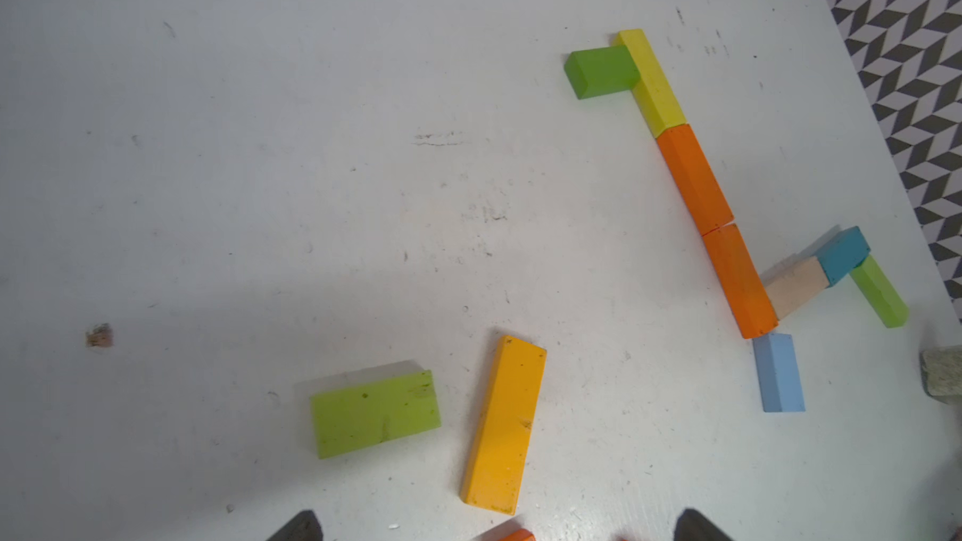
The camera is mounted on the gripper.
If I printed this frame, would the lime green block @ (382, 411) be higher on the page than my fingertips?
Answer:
Yes.
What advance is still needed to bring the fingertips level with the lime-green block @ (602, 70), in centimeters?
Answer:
27.6 cm forward.
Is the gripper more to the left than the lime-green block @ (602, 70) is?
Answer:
yes
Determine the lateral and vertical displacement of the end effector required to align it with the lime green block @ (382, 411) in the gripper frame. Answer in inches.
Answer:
It's 1.9 in left and 1.4 in down.
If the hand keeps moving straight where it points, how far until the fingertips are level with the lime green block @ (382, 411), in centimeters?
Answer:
The lime green block @ (382, 411): 7.9 cm.
